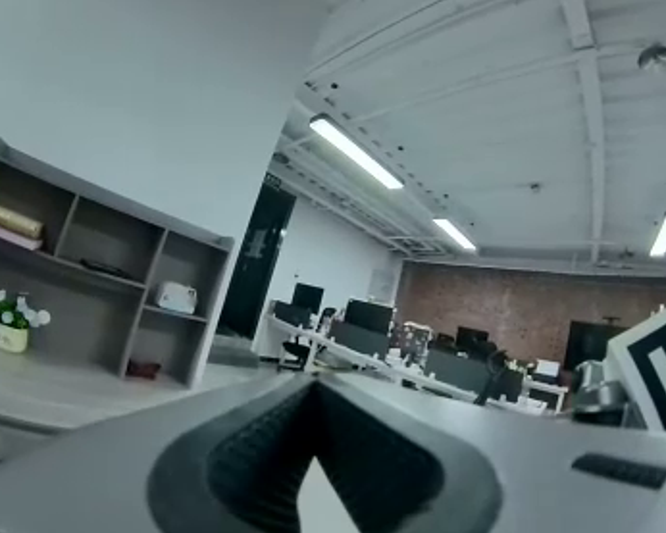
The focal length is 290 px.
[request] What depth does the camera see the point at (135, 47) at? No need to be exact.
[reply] 78 cm.
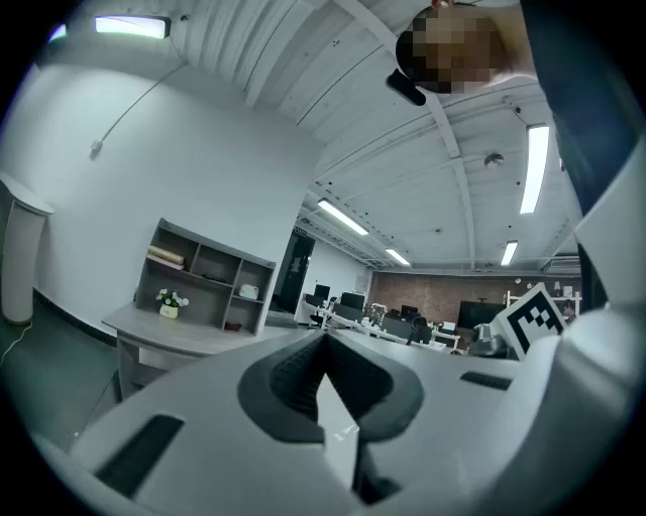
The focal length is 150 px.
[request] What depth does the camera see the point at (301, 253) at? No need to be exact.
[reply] 485 cm.
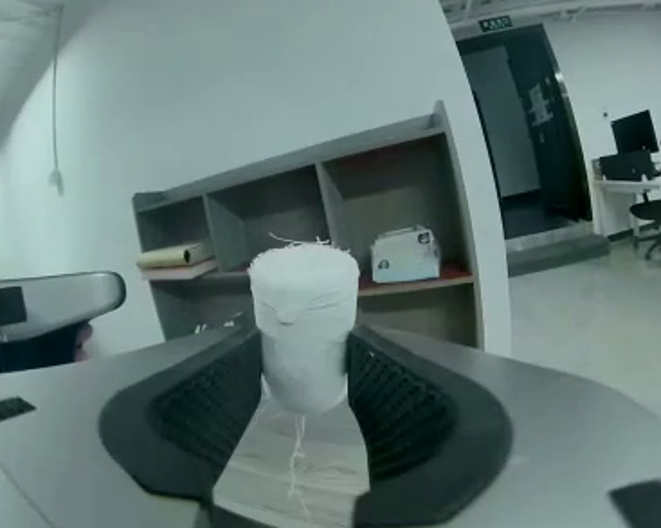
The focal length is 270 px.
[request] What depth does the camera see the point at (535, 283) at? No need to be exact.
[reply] 247 cm.
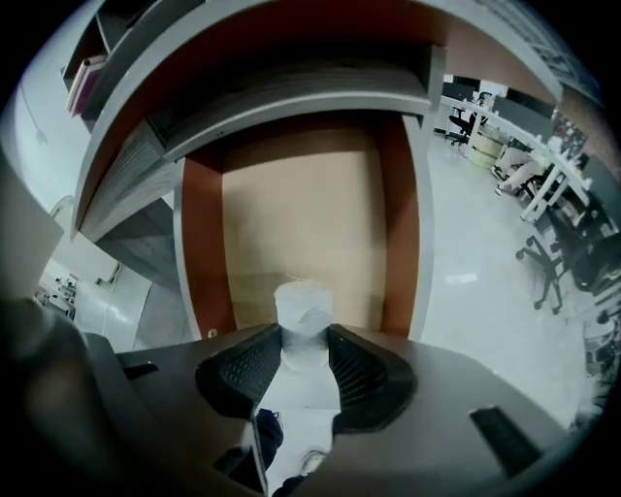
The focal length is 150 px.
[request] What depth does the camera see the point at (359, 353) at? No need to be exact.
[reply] 6 cm.
